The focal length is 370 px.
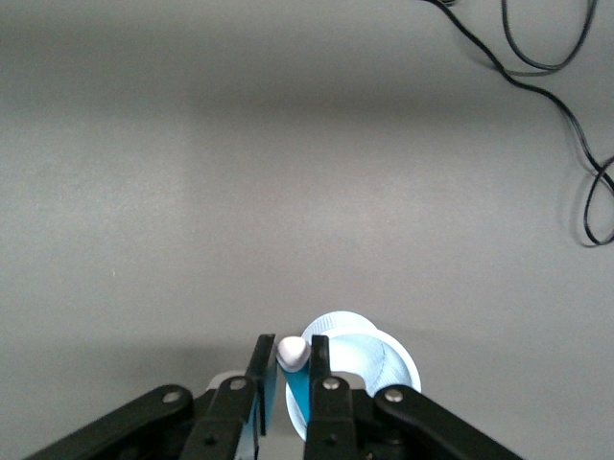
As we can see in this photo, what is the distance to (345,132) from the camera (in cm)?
35.8

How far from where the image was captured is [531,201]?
1.176 feet

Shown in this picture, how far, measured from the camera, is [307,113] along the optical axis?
358 mm

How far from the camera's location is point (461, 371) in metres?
0.344

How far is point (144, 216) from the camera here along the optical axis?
0.345 meters

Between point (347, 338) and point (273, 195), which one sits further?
point (273, 195)

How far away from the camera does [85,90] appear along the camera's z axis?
1.157 ft

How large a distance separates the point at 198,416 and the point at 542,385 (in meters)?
0.357

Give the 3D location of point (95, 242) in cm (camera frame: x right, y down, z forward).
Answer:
(-19.9, 1.1, 34.2)

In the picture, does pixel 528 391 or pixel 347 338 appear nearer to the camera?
pixel 347 338

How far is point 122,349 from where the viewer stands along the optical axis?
336 mm

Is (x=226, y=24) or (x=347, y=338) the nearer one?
(x=347, y=338)

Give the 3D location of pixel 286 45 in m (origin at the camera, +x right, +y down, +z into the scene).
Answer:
(-0.023, -0.183, 0.363)

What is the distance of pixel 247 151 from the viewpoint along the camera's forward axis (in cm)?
35.3

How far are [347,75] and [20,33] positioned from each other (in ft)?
1.042

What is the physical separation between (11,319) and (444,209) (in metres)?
0.414

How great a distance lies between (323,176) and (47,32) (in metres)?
0.302

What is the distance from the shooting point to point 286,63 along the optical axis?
36.1 centimetres

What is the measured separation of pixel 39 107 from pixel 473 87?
420 mm

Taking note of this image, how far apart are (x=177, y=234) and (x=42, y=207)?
0.423ft

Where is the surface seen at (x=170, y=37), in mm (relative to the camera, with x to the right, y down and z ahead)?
(-136, -189, 360)
